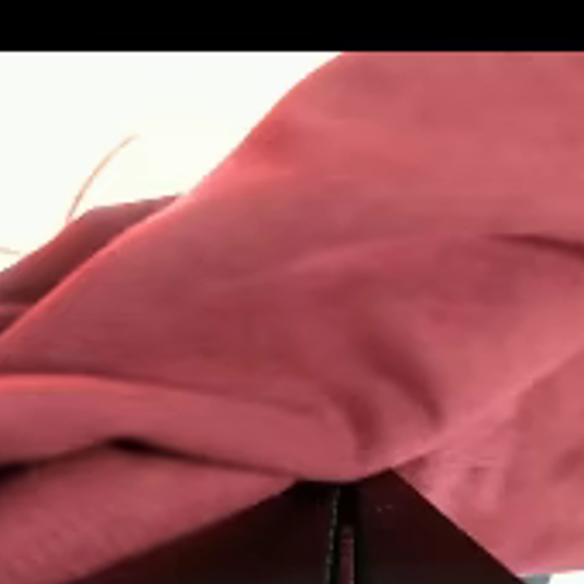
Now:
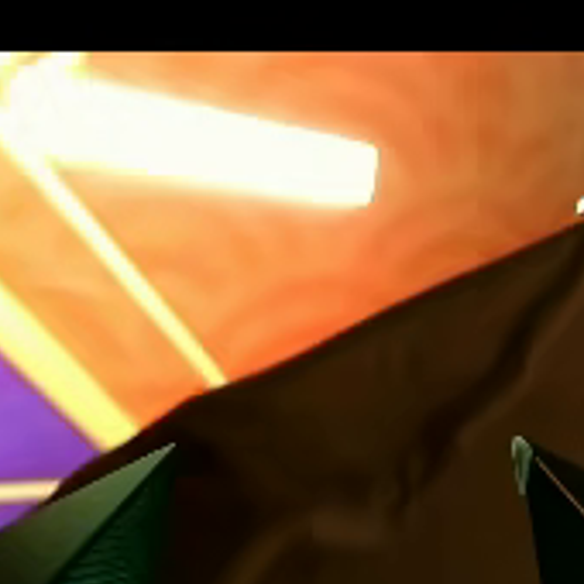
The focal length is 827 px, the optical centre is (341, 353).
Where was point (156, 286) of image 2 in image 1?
out of view
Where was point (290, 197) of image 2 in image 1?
out of view
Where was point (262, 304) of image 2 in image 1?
out of view
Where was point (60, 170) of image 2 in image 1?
out of view
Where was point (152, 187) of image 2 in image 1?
out of view
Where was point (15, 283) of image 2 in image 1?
out of view
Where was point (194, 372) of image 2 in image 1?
out of view
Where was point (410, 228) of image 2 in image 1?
out of view
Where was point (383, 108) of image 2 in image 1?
out of view
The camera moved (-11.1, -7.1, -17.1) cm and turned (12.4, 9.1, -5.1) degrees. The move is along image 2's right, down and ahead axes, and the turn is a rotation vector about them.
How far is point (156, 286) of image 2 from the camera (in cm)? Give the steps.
Match in image 1: out of view, so can't triangulate
Depth by eye: about 26.9 cm
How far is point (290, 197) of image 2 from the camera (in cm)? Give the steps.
Match in image 1: out of view, so can't triangulate
Depth by eye: about 28.7 cm
